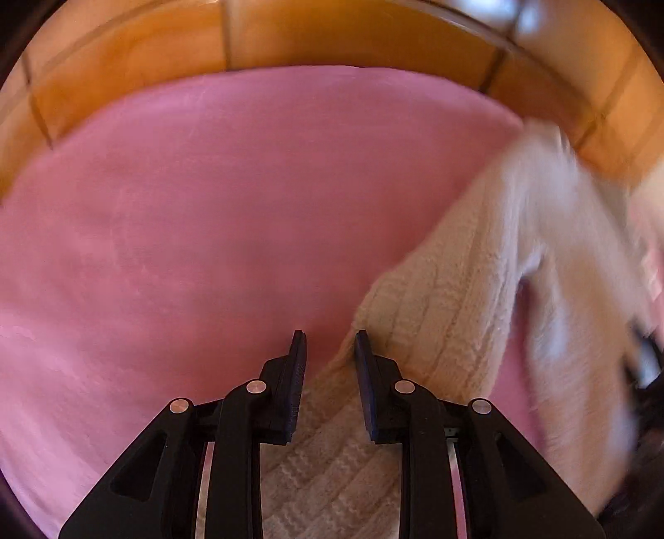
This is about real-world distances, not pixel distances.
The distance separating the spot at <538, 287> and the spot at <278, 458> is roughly 18 cm.
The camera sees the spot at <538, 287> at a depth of 13 cm.
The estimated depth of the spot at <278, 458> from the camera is 8 cm.
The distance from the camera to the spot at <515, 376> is 11 cm.
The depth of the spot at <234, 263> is 12 cm.
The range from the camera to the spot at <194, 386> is 10 cm.
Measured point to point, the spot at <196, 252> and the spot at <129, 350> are 7 cm apart.
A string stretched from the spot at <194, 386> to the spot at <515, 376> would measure 17 cm.
